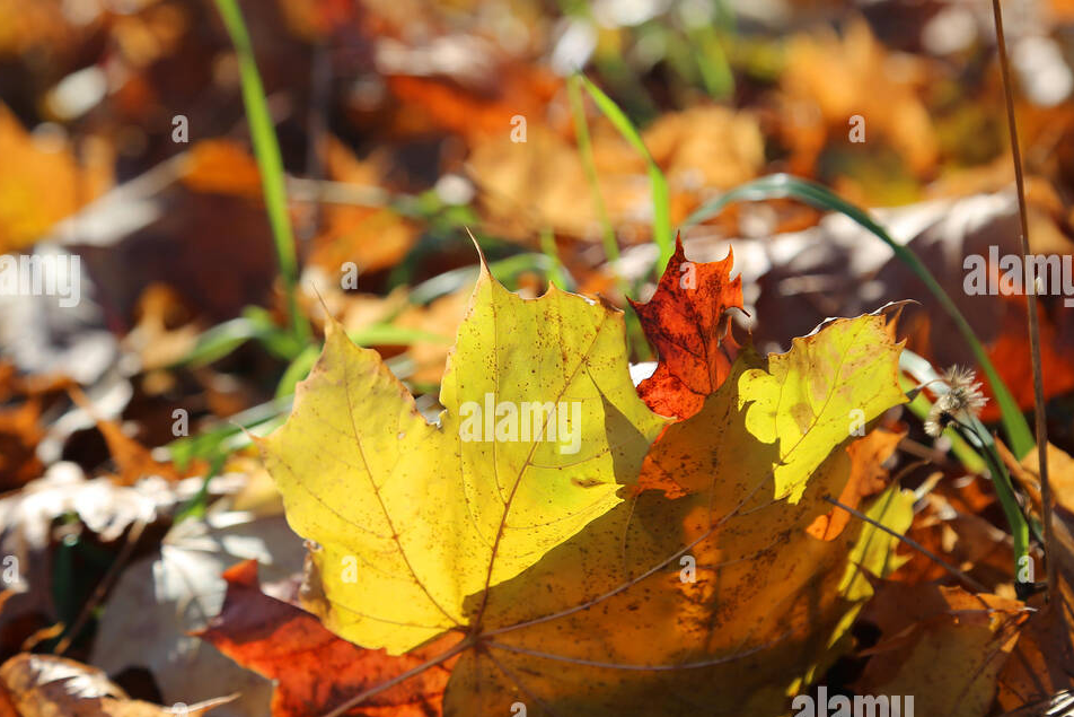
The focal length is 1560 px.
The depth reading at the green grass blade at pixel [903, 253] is 39.3 cm.
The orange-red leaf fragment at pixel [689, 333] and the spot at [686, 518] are 3.9 cm apart.
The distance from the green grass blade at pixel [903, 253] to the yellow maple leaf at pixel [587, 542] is 12.3 cm.
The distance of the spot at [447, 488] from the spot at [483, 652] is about 4.2 cm.
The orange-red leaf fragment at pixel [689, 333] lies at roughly 32.5 cm from the camera.
